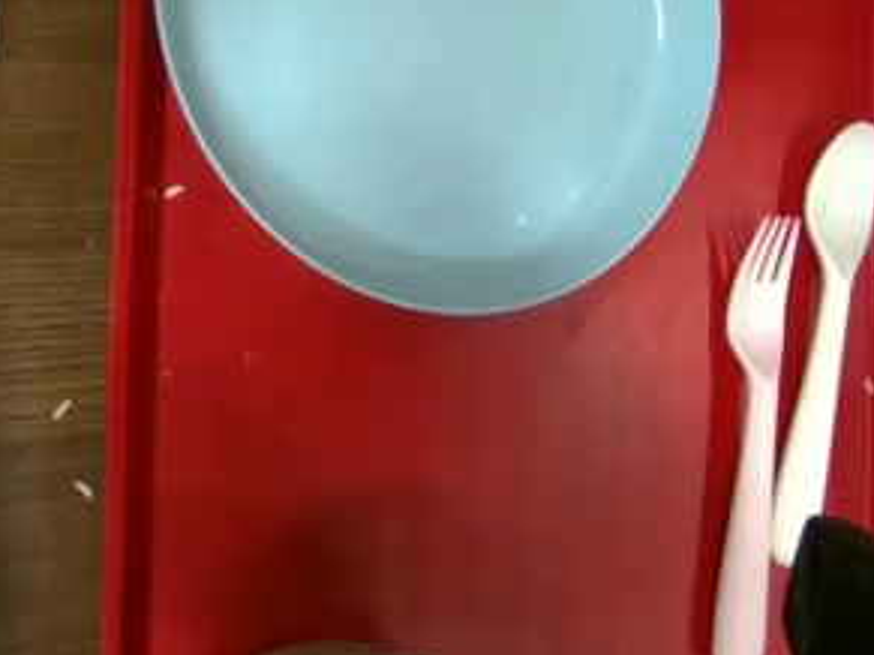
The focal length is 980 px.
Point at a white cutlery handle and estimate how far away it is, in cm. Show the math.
Pixel: (812, 428)
Endpoints: (788, 564), (833, 273)
Span in pixels = sqrt((833 - 788)**2 + (564 - 273)**2) = 294 px
True span ~ 10.3 cm
Depth = focal length * true span / span in pixels = 980 * 10.3 / 294 = 34.3 cm
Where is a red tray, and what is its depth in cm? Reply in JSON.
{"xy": [418, 485], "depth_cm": 29.7}
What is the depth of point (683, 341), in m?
0.33
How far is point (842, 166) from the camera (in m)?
0.35
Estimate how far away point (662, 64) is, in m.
0.32
